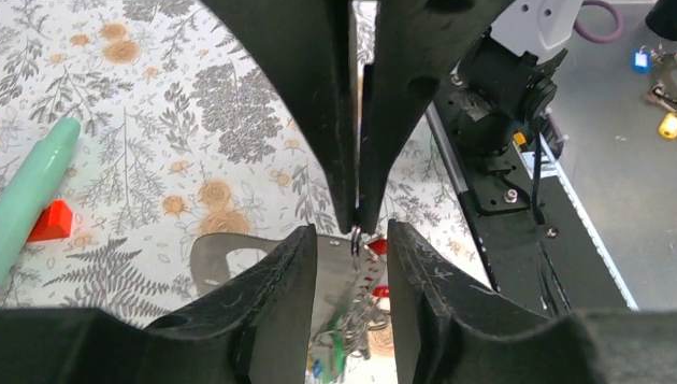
Q: From the camera's point of view, is the spot at pixel (29, 74) or the spot at pixel (412, 107) farther away? Format: JSON
A: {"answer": "spot at pixel (29, 74)"}
Q: From the camera, how far is the spot at pixel (87, 127) in mm? Format: JSON
A: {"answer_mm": 488}
Q: Check the photo: how much farther is the spot at pixel (120, 270) than the spot at pixel (290, 333) in mm? Format: JSON
A: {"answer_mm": 305}
Q: which is nearer, the spot at pixel (51, 132) or the spot at pixel (663, 127)
Format: JSON
A: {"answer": "spot at pixel (51, 132)"}
Q: Between the spot at pixel (663, 127) and the spot at pixel (29, 74), what's the distance in mm? Format: JSON
A: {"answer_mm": 759}
Q: How far do you reckon the spot at pixel (120, 270) is from the spot at pixel (87, 127) in mm? Format: JSON
A: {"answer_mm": 175}
